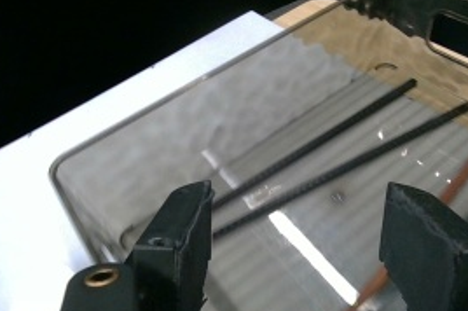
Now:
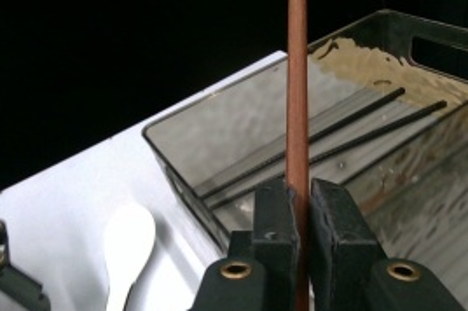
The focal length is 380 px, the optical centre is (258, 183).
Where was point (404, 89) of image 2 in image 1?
[415, 81]
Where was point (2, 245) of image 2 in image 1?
out of view
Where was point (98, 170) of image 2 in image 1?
[11, 186]
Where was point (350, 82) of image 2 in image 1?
[346, 68]
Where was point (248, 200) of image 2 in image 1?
[215, 248]
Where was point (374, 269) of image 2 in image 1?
on the gripper
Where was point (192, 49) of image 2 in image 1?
out of view
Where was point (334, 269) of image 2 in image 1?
on the gripper
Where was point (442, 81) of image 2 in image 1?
out of view
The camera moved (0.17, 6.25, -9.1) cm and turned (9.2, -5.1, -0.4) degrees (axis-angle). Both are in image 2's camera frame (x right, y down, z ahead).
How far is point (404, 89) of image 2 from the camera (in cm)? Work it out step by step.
In image 1: (415, 81)
Lens distortion: small
With the camera's turn undone = (415, 81) rotated by (-9.2, 5.1, 0.4) degrees = (451, 143)
Disparity in y = 143 - 89 = 54 px
Pixels from centre = 143 - 183 = -40 px
Depth = (focal length × move down - pixels from centre × move ahead) / disparity = (380 × 6.25 - (-40) × (-9.1)) / 54 = (2375 - 364) / 54 = 2011 / 54 = 37.2 cm
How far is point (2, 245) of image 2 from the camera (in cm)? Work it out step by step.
In image 1: out of view, so can't triangulate
Depth ≈ 23.8 cm
